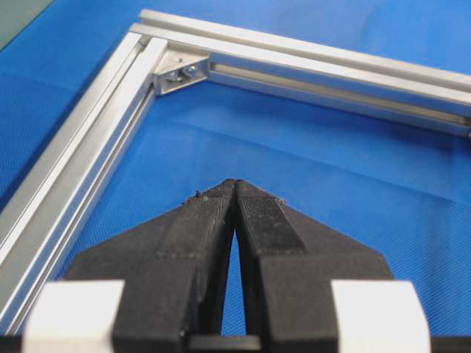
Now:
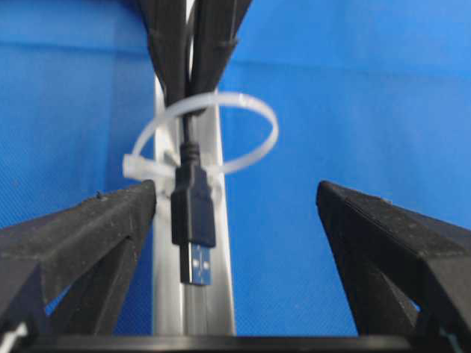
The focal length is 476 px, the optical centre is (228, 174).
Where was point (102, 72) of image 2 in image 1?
[468, 230]
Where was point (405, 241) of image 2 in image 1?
on the gripper
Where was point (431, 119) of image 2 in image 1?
out of view
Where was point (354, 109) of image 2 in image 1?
out of view
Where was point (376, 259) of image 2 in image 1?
on the gripper
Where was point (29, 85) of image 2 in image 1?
[404, 228]
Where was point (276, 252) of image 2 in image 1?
out of view
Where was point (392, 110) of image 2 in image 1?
out of view
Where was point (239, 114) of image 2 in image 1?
out of view
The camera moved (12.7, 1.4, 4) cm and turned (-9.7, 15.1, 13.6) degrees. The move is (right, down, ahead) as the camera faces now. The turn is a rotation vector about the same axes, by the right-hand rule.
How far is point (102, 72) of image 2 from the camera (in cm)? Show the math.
In image 1: (468, 230)
Lens distortion: small
Without the rotation = (468, 230) rotated by (9.7, -15.1, -13.6) degrees = (324, 109)
Shift in x = 324 - 102 = 222 px
Pixels from centre = 324 - 228 = 96 px
Depth = (focal length × move right - pixels from centre × move ahead) / shift = (476 × 12.7 - 96 × 4) / 222 = (6045.2 - 384) / 222 = 5661.2 / 222 = 25.5 cm
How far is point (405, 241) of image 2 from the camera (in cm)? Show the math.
In image 1: it moves with the camera, so can't triangulate
Estimated depth ≈ 9.3 cm
